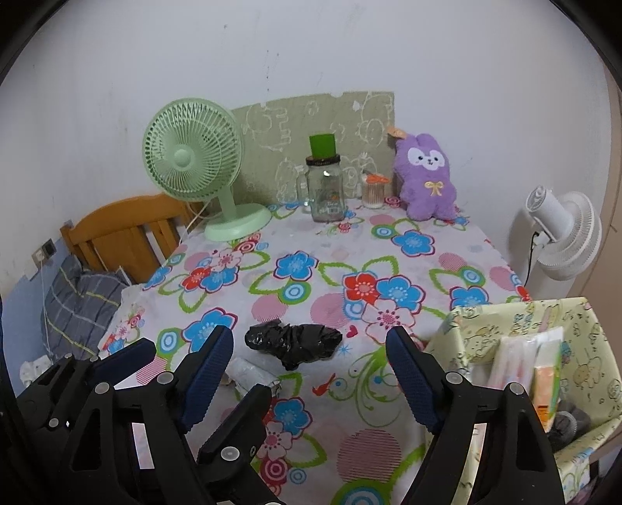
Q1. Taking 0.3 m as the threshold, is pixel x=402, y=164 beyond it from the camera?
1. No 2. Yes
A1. 2. Yes

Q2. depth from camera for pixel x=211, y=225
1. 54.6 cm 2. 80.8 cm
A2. 1. 54.6 cm

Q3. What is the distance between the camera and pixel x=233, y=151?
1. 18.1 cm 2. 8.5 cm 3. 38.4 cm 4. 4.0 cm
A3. 3. 38.4 cm

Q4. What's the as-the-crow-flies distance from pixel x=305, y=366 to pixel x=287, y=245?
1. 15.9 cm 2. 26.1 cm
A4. 2. 26.1 cm

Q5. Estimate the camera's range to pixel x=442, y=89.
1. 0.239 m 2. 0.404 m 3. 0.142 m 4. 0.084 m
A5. 2. 0.404 m

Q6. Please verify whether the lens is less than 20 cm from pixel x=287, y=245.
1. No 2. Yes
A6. 1. No

